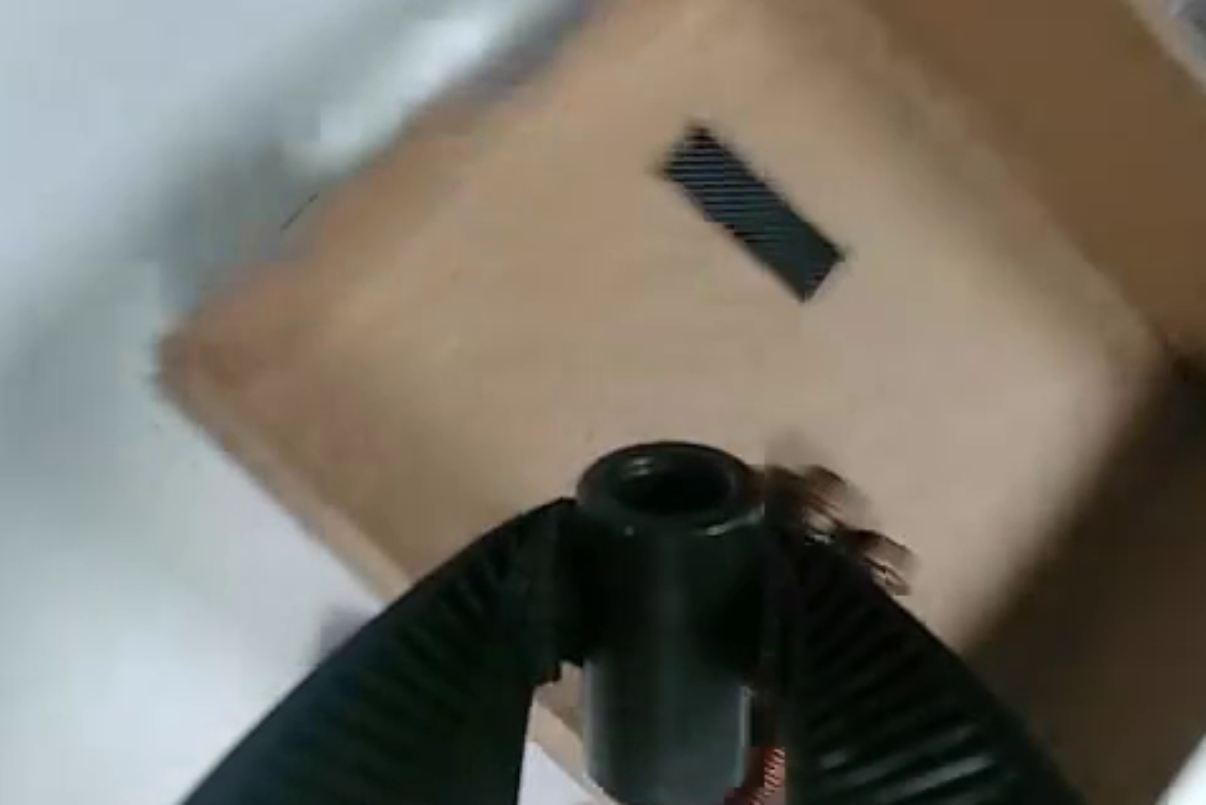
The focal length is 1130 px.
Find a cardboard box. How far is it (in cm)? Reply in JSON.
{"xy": [1101, 369], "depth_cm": 29.5}
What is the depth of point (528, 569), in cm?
12.3
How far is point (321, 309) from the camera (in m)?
0.245
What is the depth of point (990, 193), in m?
0.292
